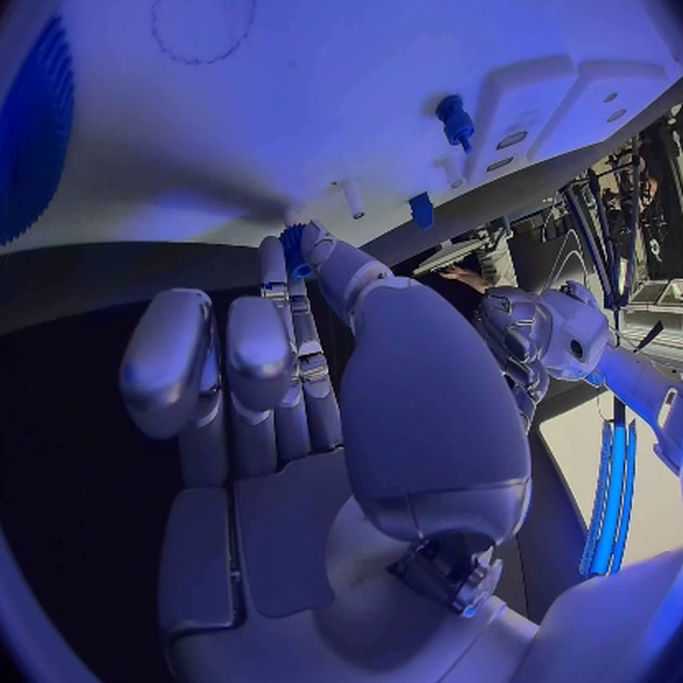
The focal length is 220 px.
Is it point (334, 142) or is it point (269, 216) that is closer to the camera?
point (334, 142)

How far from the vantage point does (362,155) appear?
100 mm

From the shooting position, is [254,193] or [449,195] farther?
[449,195]

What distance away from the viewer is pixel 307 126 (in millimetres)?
69

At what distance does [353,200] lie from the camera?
0.121 meters

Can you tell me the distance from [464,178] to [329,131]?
0.500 ft

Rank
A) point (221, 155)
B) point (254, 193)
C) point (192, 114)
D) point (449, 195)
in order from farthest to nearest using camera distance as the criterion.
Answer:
point (449, 195) > point (254, 193) > point (221, 155) > point (192, 114)

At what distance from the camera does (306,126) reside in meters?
0.069

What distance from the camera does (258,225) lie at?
0.417 ft

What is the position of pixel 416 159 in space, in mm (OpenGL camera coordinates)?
(48, 92, -117)

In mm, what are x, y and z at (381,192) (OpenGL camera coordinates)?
(30, 88, -148)

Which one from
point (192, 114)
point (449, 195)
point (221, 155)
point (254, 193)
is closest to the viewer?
point (192, 114)

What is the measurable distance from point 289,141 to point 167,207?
0.058m

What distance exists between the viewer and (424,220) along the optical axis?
0.176m

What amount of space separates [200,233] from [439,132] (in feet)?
0.465

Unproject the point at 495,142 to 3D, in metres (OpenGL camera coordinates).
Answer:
(0.099, 0.100, -0.098)

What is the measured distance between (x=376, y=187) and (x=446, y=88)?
3.09 inches

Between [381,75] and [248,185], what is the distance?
2.72 inches

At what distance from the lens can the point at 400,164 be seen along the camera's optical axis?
11.8 cm

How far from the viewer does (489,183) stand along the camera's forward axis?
7.85 inches

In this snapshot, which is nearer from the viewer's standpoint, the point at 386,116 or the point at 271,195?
the point at 386,116

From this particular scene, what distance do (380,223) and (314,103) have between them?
0.172 meters

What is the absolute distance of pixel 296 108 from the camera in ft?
0.193
